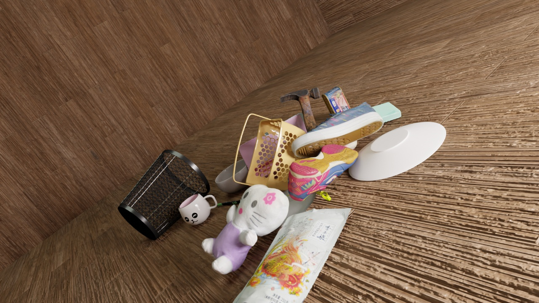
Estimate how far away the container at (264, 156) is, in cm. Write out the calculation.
Edge pixels: (278, 118), (258, 184)
Physical size across the view ≈ 18.1 cm
Size in the image = √((278 − 258)² + (184 − 118)²) = 69 px
Focal length ≈ 390 px
Distance from the camera = focal length × physical size ÷ size in the image = 390 × 18.1 ÷ 69 = 102.3 cm
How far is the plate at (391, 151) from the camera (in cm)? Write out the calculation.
Edge pixels: (348, 172), (446, 130)
Physical size across the view ≈ 24.2 cm
Size in the image = √((446 − 348)² + (172 − 130)²) = 107 px
Distance from the camera = focal length × physical size ÷ size in the image = 390 × 24.2 ÷ 107 = 88.2 cm
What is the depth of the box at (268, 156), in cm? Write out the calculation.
Edge pixels: (275, 118), (255, 184)
Physical size across the view ≈ 20.7 cm
Size in the image = √((275 − 255)² + (184 − 118)²) = 69 px
Distance from the camera = focal length × physical size ÷ size in the image = 390 × 20.7 ÷ 69 = 117.0 cm
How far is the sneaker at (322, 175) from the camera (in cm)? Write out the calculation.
Edge pixels: (288, 188), (357, 152)
Physical size across the view ≈ 17.8 cm
Size in the image = √((357 − 288)² + (188 − 152)²) = 78 px
Distance from the camera = focal length × physical size ÷ size in the image = 390 × 17.8 ÷ 78 = 89.0 cm
